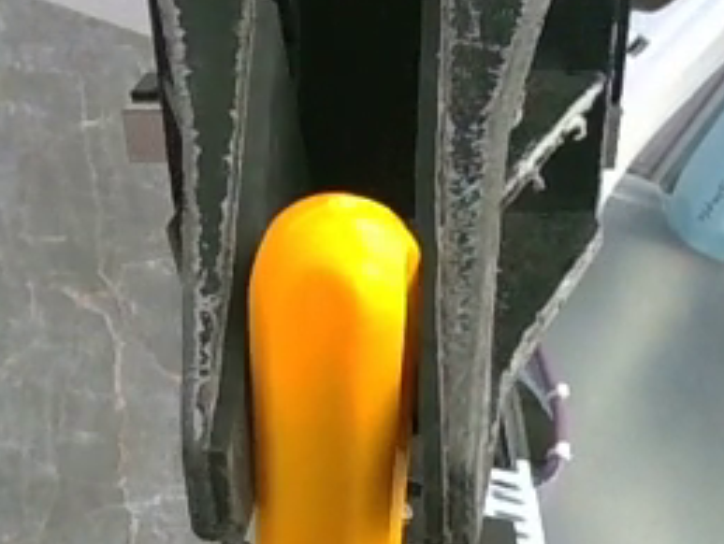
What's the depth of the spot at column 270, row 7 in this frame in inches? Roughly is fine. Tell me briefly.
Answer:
It's about 5 inches away.
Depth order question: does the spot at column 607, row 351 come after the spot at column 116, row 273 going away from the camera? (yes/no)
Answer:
Yes.
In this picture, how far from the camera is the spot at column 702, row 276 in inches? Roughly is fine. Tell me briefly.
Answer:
Its depth is about 31 inches.
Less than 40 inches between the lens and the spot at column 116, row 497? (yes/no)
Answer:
Yes.
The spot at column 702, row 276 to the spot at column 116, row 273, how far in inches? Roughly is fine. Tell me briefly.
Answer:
That's roughly 17 inches.
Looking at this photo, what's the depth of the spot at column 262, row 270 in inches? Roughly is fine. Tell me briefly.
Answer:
I'd estimate 4 inches.
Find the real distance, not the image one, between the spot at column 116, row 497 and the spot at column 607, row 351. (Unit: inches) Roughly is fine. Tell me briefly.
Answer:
About 13 inches.
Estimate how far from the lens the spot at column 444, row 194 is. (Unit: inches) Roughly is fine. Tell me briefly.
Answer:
Its depth is about 5 inches.
